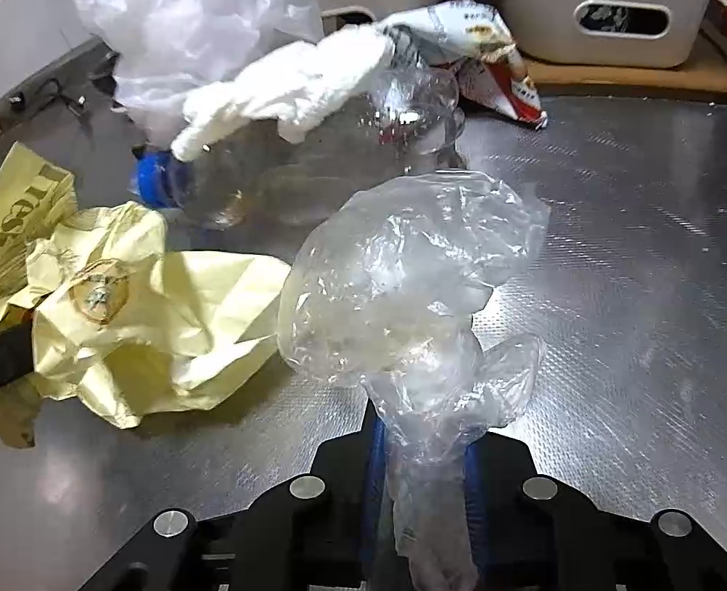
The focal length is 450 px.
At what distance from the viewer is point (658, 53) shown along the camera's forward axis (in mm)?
197

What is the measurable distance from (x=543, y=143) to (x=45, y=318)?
222 mm

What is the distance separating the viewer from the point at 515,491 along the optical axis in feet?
0.239

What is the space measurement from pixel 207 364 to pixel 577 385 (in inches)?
4.87

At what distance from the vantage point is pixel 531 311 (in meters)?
0.157

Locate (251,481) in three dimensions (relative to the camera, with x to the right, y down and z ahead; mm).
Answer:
(-42, 66, 148)

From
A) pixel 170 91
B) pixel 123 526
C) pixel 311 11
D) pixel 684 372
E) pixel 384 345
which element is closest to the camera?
pixel 384 345

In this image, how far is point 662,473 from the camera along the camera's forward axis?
0.372ft

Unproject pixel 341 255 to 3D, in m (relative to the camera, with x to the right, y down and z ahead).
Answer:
(-0.006, -0.010, 0.111)

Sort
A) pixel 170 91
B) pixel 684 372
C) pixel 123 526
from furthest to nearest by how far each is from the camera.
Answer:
pixel 170 91 → pixel 123 526 → pixel 684 372

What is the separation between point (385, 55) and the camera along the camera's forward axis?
14.3 centimetres

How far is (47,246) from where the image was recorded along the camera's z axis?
13.8cm

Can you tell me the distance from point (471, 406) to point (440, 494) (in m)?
0.021

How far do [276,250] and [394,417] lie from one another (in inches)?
5.01

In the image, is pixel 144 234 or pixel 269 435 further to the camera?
pixel 269 435

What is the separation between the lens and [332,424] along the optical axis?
0.501 ft

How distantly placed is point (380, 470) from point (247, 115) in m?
0.118

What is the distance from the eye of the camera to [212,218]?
0.724 ft

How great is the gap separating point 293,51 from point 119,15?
3.22 inches

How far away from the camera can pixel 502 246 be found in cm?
8.8

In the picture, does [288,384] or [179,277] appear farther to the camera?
[288,384]

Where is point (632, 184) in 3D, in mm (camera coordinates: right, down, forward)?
(124, -53, 177)

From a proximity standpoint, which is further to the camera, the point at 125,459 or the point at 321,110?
the point at 125,459
